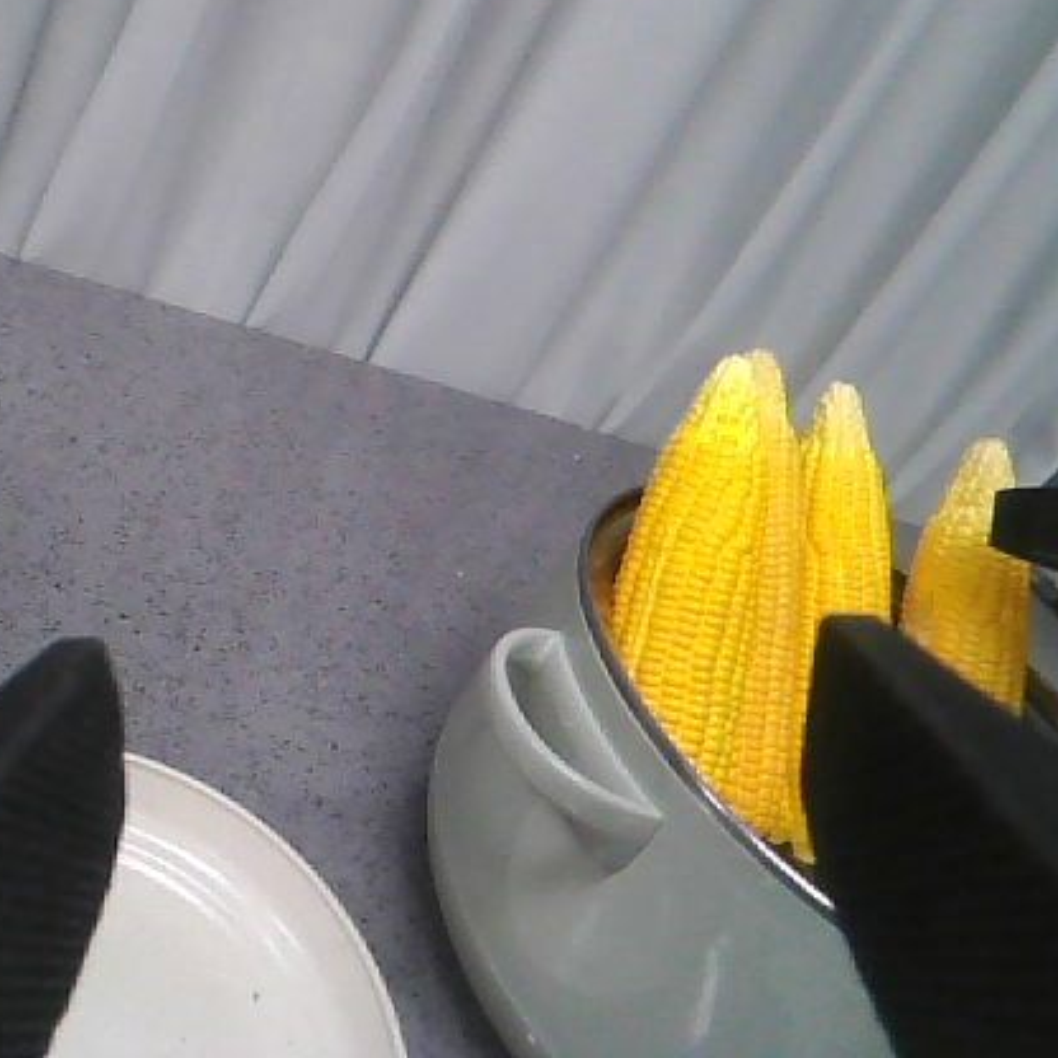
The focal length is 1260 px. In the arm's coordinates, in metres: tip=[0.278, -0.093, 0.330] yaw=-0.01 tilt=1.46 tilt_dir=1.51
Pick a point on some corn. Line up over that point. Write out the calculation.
Corn: at (967, 588)
Where the gripper would land: below the image
Error right in the image: about 0.258 m
Error up in the image: about 0.279 m
Image right, in the arm's axes = (cos(yaw), sin(yaw)) = (cos(-0.01), sin(-0.01)) = (1.000, -0.010)
Image up, in the arm's axes = (-sin(yaw), cos(yaw)) = (0.010, 1.000)
Move = error right * image right + error up * image up = 0.258 * (1.000, -0.010) + 0.279 * (0.010, 1.000) = (0.261, 0.276) m
Goal = tip + move = (0.278, -0.093) + (0.261, 0.276) = (0.539, 0.183) m
Length of the move = sqrt(0.261^2 + 0.276^2) = 0.380 m
Lined up already (within 0.02 m)? 0.380 >= 0.02, so no
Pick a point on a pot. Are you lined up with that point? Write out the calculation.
Pot: at (624, 919)
Where the gripper would land: below the image
Error right in the image: about 0.138 m
Error up in the image: about 0.149 m
Image right, in the arm's axes = (cos(yaw), sin(yaw)) = (cos(-0.01), sin(-0.01)) = (1.000, -0.010)
Image up, in the arm's axes = (-sin(yaw), cos(yaw)) = (0.010, 1.000)
Move = error right * image right + error up * image up = 0.138 * (1.000, -0.010) + 0.149 * (0.010, 1.000) = (0.139, 0.148) m
Goal = tip + move = (0.278, -0.093) + (0.139, 0.148) = (0.417, 0.055) m
Length of the move = sqrt(0.139^2 + 0.148^2) = 0.203 m
Lined up (within 0.02 m)? 0.203 >= 0.02, so no
